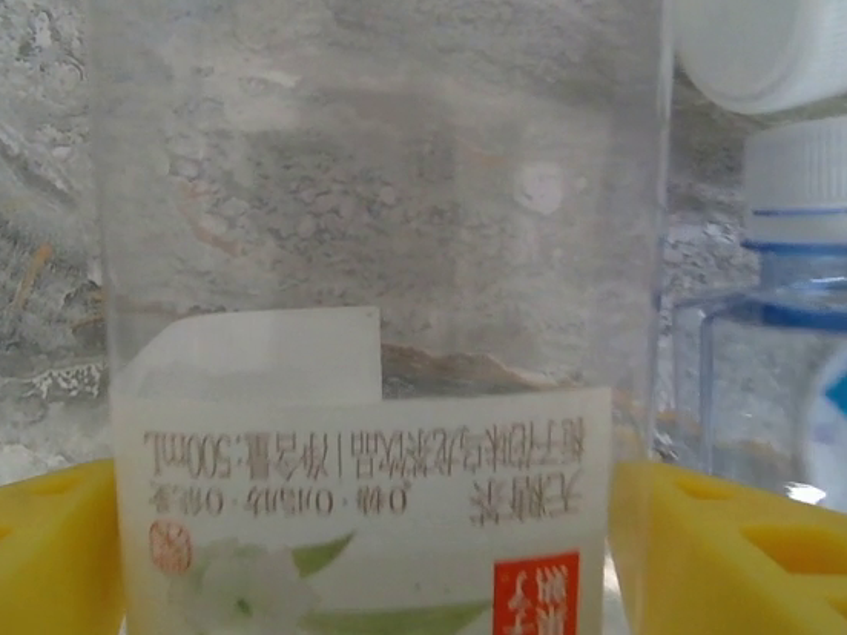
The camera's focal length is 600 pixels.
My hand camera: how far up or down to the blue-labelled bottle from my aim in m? up: 0.003m
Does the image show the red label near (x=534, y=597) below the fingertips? yes
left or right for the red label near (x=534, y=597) right
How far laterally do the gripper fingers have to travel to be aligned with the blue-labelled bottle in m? right: 0.079m
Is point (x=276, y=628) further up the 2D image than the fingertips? no
